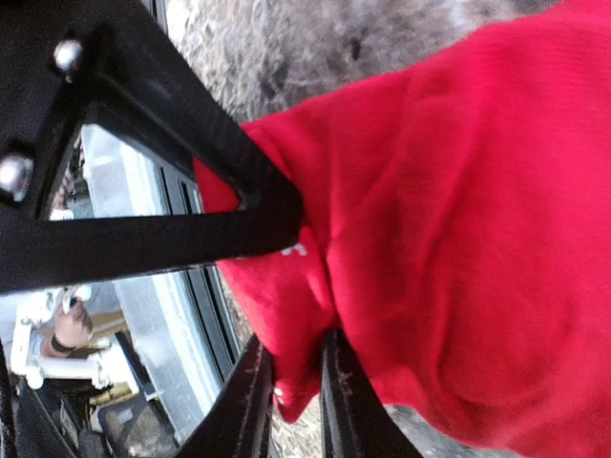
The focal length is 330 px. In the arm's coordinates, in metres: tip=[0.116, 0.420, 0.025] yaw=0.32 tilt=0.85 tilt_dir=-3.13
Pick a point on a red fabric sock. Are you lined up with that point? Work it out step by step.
Red fabric sock: pixel (451, 176)
Spot straight below the gripper: (300, 346)
Offset right in the image ≈ 0.027 m
Offset up in the image ≈ 0.048 m
Image right, in the arm's axes = (cos(yaw), sin(yaw)) = (cos(0.32), sin(0.32)) = (0.949, 0.315)
Image up, in the arm's axes = (-sin(yaw), cos(yaw)) = (-0.315, 0.949)
Move = offset right × image right + offset up × image up = 0.027 × (0.949, 0.315) + 0.048 × (-0.315, 0.949) = (0.011, 0.054) m
Goal = tip + move = (0.116, 0.420) + (0.011, 0.054) = (0.127, 0.474) m
Distance to move = √(0.011² + 0.054²) = 0.055 m
Lined up (within 0.02 m)? 0.055 ≥ 0.02, so no
